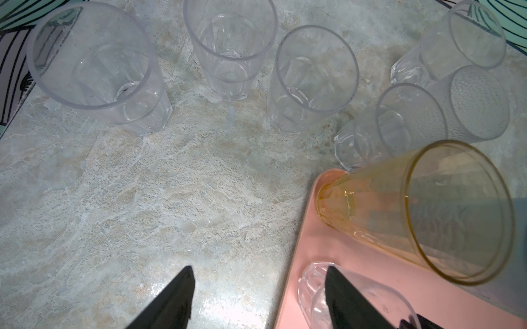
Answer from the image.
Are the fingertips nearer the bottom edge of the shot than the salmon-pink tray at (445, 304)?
No.
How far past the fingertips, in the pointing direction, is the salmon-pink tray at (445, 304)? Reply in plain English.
8.7 cm.
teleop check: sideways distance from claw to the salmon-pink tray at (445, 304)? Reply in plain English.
26.0 cm to the right, more or less.
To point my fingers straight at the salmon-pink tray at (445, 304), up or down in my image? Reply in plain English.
Down in the wrist-cam view.
